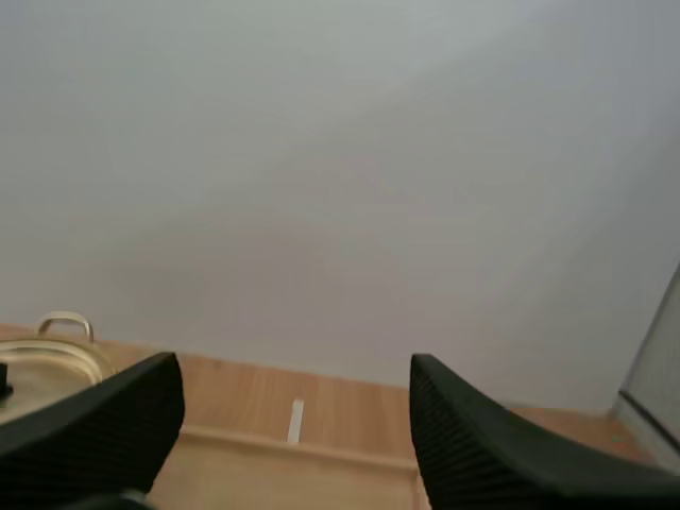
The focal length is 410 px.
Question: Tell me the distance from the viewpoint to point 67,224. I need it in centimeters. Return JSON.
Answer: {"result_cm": 47.6}

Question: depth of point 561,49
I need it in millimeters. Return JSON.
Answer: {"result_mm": 405}

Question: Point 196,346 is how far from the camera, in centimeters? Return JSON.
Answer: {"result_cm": 53.2}

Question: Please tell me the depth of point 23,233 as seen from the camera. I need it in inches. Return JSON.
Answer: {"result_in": 18.9}

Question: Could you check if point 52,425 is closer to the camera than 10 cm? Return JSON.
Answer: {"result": true}

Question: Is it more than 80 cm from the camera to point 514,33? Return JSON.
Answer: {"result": false}

